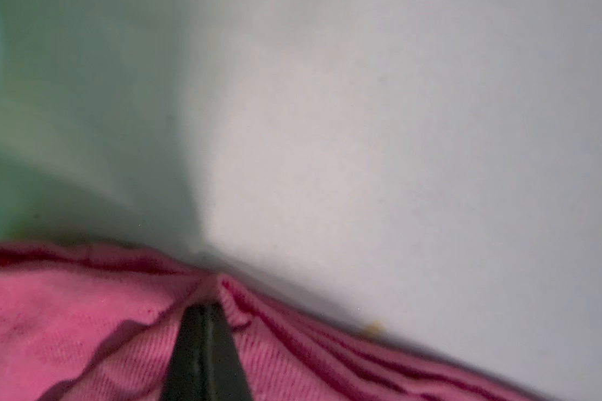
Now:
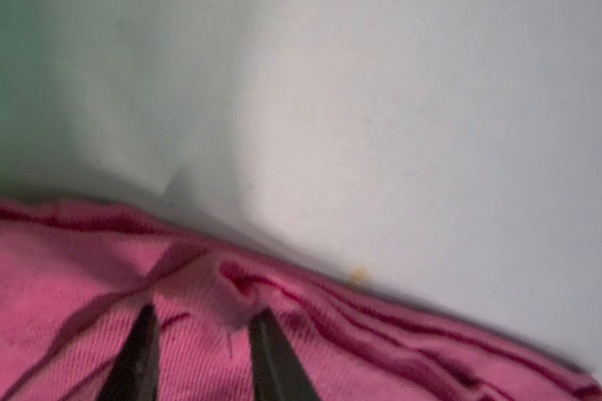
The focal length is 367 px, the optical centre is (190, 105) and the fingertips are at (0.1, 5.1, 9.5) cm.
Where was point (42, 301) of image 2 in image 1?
[73, 326]
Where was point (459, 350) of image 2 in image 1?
[461, 396]
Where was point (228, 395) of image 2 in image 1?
out of view
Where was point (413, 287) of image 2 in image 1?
[426, 340]
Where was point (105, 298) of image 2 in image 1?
[130, 328]
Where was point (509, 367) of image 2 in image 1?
out of view
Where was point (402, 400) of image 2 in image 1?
out of view
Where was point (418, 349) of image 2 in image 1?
[420, 394]
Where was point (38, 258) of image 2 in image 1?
[73, 292]
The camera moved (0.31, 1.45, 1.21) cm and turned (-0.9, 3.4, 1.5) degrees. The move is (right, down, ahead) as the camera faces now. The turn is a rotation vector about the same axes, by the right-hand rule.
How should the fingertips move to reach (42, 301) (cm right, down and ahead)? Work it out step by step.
Same point in image 1: (73, 326)
Lens distortion: small, but non-square pixels can throw off triangulation
Estimated depth ≈ 9.4 cm
Right of the camera ≈ -3.8 cm
Down from the camera ≈ 4.7 cm
From the fingertips = (right, down, depth) - fingertips = (-3.8, 4.7, 9.4) - (0.1, 5.1, 9.5) = (-3.9, -0.4, -0.1) cm
Would the fingertips close on that exact spot? maybe
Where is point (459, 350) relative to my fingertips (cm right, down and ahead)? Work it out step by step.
Same point in image 1: (461, 396)
Lens distortion: small, but non-square pixels can throw off triangulation
Estimated depth ≈ 10.5 cm
Right of the camera ≈ 7.7 cm
Down from the camera ≈ 6.5 cm
From the fingertips = (right, down, depth) - fingertips = (7.7, 6.5, 10.5) - (0.1, 5.1, 9.5) = (7.6, 1.4, 1.0) cm
Would the fingertips close on that exact spot? no
